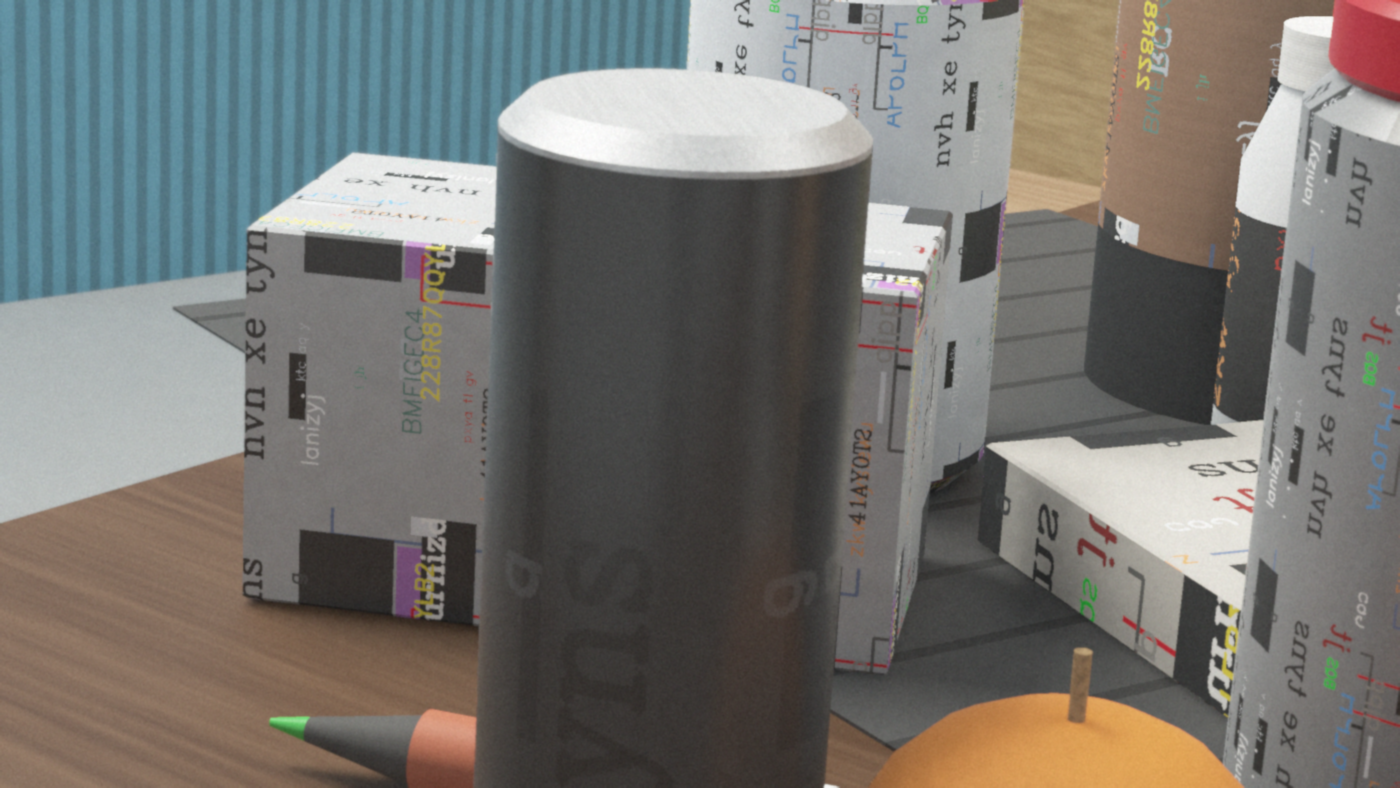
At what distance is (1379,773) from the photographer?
1.546ft

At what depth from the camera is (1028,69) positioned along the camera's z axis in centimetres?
468.0

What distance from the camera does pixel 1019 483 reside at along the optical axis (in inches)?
24.38

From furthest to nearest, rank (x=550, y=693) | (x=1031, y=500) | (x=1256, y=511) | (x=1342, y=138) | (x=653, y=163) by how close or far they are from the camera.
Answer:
(x=1031, y=500), (x=1256, y=511), (x=1342, y=138), (x=550, y=693), (x=653, y=163)

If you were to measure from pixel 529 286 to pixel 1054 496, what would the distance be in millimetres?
226

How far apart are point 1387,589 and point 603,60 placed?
4175 mm

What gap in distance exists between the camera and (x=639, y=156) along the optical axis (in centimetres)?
39.2

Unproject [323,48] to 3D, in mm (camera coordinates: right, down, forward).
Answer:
(-546, -501, 4261)

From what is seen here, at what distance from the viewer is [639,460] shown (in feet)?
1.32

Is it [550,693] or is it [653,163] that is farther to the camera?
[550,693]

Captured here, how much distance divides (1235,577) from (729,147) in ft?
0.67

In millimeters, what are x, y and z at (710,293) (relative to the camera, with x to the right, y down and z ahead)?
(1, -14, 396)

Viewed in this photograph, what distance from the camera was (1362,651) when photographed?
0.47m

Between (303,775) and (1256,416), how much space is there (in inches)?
10.54

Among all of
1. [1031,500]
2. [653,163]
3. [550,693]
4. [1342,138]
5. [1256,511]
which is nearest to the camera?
[653,163]

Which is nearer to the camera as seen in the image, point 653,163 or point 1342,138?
point 653,163

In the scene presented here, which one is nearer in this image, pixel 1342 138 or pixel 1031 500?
pixel 1342 138

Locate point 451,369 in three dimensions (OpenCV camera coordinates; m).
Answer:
(-0.047, -0.005, 0.561)

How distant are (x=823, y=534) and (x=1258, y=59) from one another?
32.2cm

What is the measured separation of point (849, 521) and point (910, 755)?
5.94 inches

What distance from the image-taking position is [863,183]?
409mm

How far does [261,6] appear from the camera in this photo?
164.44 inches

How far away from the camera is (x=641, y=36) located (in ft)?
15.19
